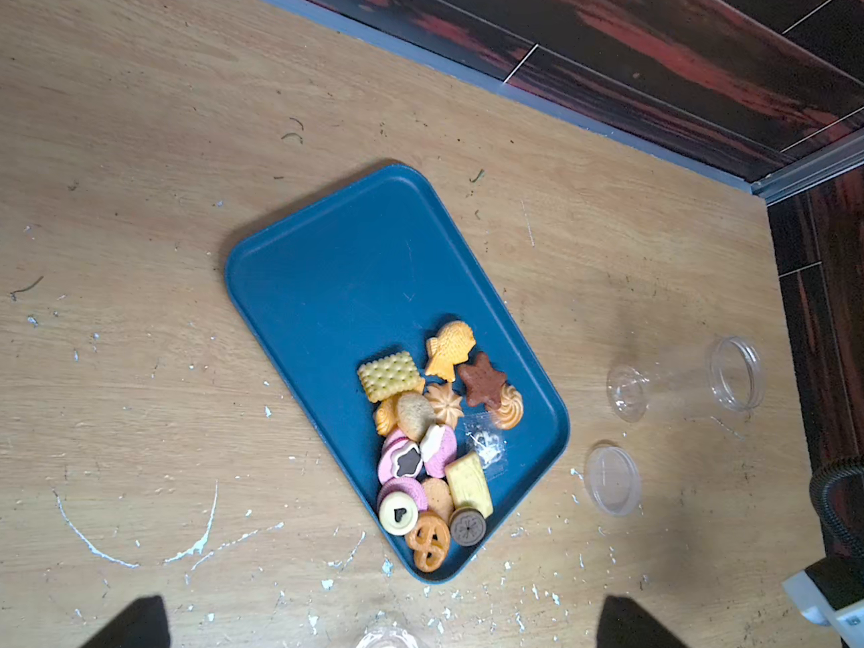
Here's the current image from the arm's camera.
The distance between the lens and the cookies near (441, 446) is thirty-eight centimetres.
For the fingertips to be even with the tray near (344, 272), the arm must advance thirty-two centimetres.
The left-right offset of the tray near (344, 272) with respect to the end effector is three centimetres left.
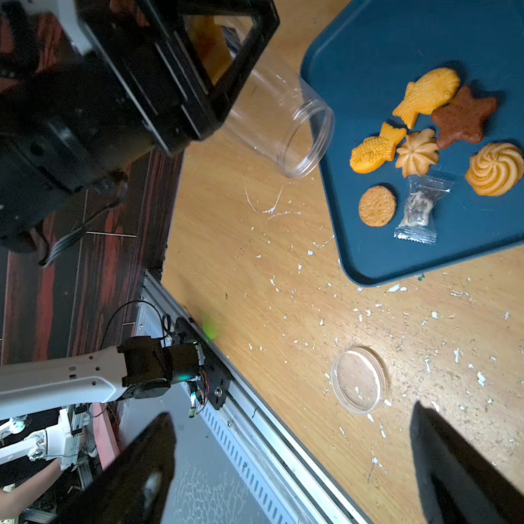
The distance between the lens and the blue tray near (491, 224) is twenty-five centimetres.
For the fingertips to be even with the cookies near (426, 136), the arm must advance twenty-four centimetres.
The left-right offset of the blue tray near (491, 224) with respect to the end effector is seventeen centimetres right.
